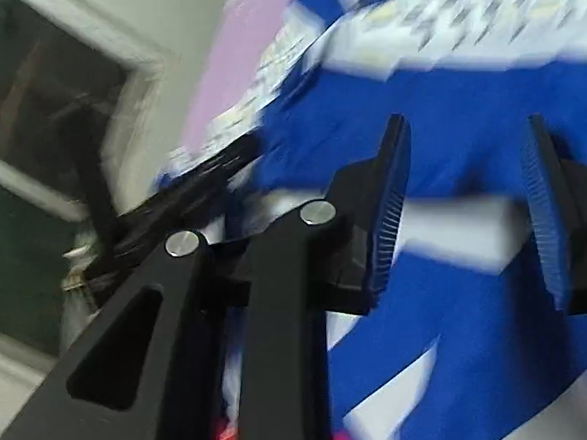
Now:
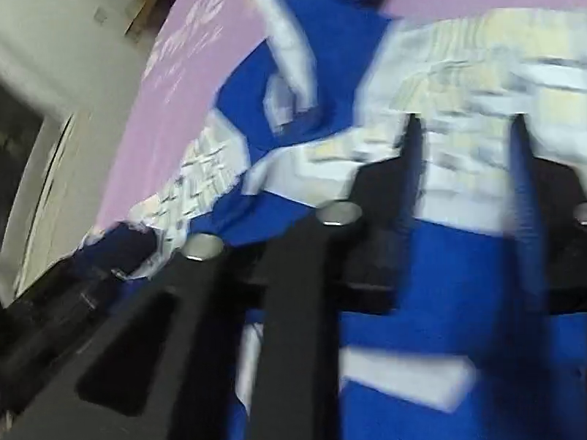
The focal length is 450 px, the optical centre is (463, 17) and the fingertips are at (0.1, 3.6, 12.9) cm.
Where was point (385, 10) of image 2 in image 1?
out of view
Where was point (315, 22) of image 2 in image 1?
out of view
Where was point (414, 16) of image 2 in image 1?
out of view
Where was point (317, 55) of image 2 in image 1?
out of view
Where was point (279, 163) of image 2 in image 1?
[335, 36]
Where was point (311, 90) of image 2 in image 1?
out of view
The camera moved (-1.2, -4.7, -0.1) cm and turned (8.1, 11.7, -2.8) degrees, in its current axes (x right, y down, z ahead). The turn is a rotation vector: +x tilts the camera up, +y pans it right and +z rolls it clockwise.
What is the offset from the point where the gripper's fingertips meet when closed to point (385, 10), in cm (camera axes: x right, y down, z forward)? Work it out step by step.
Same point in image 1: out of view, so can't triangulate
Depth by eye ≈ 32.1 cm
Right of the camera = (x - centre x) × depth / focal length = (385 - 463) × 32.1 / 450 = -5.6 cm
Down from the camera = (y - centre y) × depth / focal length = (10 - 17) × 32.1 / 450 = -0.5 cm
Offset = (right, down, depth) - fingertips = (-5.6, -0.5, 32.1) - (0.1, 3.6, 12.9) = (-5.7, -4.1, 19.2) cm
Would the fingertips close on that exact spot? no
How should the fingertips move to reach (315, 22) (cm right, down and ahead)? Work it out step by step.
Same point in image 1: out of view, so can't triangulate
Depth by eye ≈ 27.5 cm
Right of the camera ≈ -9.4 cm
Down from the camera ≈ 0.3 cm
Offset = (right, down, depth) - fingertips = (-9.4, 0.3, 27.5) - (0.1, 3.6, 12.9) = (-9.5, -3.3, 14.6) cm
Would the fingertips close on that exact spot? no
